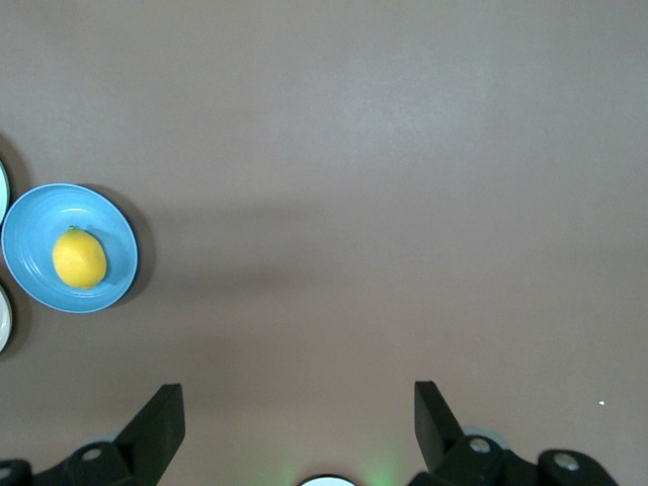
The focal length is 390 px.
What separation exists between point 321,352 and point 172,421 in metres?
0.522

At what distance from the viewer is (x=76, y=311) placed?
1.971 ft

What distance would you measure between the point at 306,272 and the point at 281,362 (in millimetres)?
162

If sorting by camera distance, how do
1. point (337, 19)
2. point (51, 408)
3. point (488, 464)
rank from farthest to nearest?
point (51, 408), point (337, 19), point (488, 464)

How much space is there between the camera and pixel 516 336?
63.9 centimetres

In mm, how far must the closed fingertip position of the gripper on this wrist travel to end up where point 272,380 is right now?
527

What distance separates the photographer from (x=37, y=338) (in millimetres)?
639

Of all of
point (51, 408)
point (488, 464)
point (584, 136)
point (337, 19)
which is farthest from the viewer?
point (51, 408)

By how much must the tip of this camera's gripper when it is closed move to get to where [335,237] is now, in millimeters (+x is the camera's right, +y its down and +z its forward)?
(25, -71, 436)

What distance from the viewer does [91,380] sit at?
65.7 centimetres

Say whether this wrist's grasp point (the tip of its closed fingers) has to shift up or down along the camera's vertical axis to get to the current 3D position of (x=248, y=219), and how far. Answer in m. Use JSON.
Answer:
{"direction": "up", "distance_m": 0.098}

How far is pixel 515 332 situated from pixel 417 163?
32.3cm

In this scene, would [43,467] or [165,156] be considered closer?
[165,156]

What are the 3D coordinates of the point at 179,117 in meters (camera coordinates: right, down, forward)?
(-0.210, -0.182, 0.560)

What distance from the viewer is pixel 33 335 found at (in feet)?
2.094

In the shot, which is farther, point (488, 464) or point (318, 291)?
point (318, 291)

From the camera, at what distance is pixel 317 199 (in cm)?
58.7

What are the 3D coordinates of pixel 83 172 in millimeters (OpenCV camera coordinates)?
(-361, -107, 577)

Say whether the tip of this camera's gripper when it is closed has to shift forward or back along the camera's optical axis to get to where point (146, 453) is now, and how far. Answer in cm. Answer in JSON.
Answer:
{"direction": "back", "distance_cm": 4.7}

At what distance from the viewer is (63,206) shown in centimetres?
57.7

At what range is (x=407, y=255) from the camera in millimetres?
607

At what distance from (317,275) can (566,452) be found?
1.710ft

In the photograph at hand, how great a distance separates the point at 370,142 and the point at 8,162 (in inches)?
20.97

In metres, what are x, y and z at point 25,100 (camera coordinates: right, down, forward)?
(-0.428, -0.205, 0.554)

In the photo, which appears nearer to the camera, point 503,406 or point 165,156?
point 165,156

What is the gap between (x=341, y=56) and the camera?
0.541m

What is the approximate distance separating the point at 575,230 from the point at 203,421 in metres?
0.687
